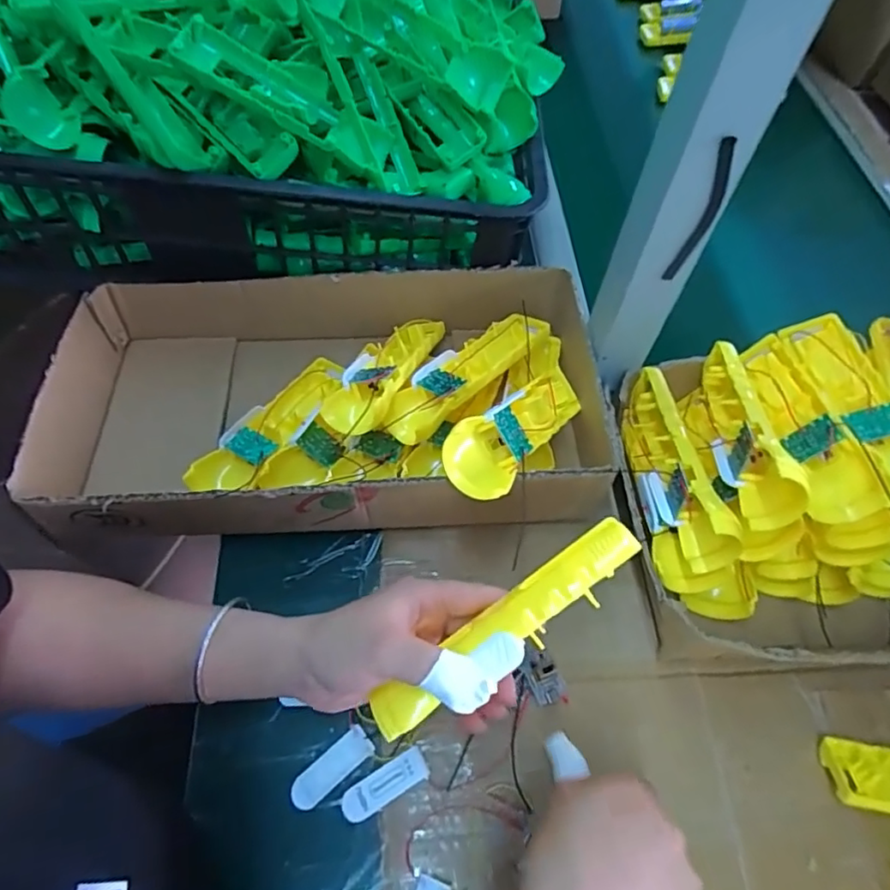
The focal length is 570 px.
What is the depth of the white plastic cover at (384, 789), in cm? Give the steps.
Edge pixels: (343, 814), (424, 759)
True size ≈ 6.3 cm
Size in the image = √((424 - 343)² + (814 - 759)²) = 98 px
Distance = focal length · true size / size in the image = 570 · 6.3 / 98 = 36.6 cm
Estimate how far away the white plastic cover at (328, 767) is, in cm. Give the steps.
Edge pixels: (293, 805), (366, 736)
True size ≈ 6.7 cm
Size in the image = √((366 - 293)² + (805 - 736)²) = 100 px
Distance = focal length · true size / size in the image = 570 · 6.7 / 100 = 38.2 cm
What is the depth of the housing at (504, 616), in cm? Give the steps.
Edge pixels: (379, 729), (635, 537)
True size ≈ 16.7 cm
Size in the image = √((635 - 379)² + (729 - 537)²) = 320 px
Distance = focal length · true size / size in the image = 570 · 16.7 / 320 = 29.7 cm
